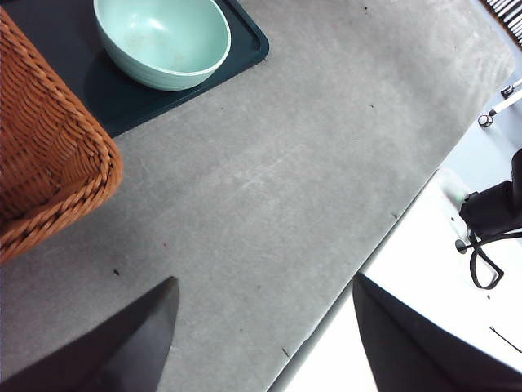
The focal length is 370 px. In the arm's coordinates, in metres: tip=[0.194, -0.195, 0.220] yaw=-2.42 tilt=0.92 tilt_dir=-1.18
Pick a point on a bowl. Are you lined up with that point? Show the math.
Bowl: pixel (163, 40)
Where the gripper would land if lowered vertically: (166, 351)
Offset right in the image ≈ -0.043 m
Offset up in the image ≈ 0.300 m
Image right, in the arm's axes = (cos(yaw), sin(yaw)) = (cos(-2.42), sin(-2.42)) = (-0.751, -0.661)
Image up, in the arm's axes = (-sin(yaw), cos(yaw)) = (0.661, -0.751)
Move = offset right · image right + offset up · image up = -0.043 · (-0.751, -0.661) + 0.300 · (0.661, -0.751) = (0.231, -0.197) m
Goal = tip + move = (0.194, -0.195) + (0.231, -0.197) = (0.425, -0.392) m
Length of the move = √(0.231² + (-0.197)²) = 0.304 m
Lined up (within 0.02 m)? 0.304 ≥ 0.02, so no
